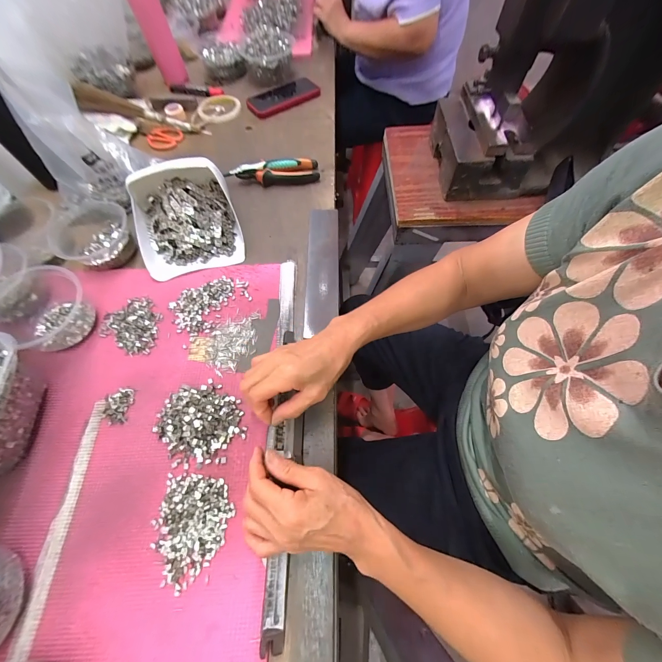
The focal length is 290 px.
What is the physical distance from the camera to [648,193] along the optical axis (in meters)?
0.197

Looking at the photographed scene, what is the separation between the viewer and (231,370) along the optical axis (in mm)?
381

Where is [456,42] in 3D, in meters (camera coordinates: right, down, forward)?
(0.375, -0.862, 0.873)

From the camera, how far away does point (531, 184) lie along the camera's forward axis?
1.772ft

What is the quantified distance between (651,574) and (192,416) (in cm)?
38.7

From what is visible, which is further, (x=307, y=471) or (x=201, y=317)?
(x=201, y=317)

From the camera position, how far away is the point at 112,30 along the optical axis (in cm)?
61.9

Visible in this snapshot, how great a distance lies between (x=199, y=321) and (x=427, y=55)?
0.992 m

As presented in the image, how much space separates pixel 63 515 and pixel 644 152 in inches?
24.41

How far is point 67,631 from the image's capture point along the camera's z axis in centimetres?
27.2

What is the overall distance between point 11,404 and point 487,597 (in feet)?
1.686

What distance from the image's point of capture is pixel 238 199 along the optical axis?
53.6 cm

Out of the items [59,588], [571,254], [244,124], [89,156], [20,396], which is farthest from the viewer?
[244,124]

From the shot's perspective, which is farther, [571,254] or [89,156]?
[89,156]

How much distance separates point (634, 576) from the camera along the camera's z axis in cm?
17.6

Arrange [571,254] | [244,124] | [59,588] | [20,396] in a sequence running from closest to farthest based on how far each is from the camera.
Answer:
[571,254]
[59,588]
[20,396]
[244,124]

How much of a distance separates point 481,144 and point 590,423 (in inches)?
19.40

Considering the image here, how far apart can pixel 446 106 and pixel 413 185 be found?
0.177 m

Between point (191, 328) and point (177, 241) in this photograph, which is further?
point (177, 241)

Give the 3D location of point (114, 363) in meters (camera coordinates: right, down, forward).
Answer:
(-0.290, 0.044, 0.392)

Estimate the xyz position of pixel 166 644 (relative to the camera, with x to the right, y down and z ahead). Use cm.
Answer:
(-15.0, 28.6, 26.6)

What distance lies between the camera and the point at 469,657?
24.7cm

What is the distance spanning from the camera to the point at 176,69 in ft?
2.366
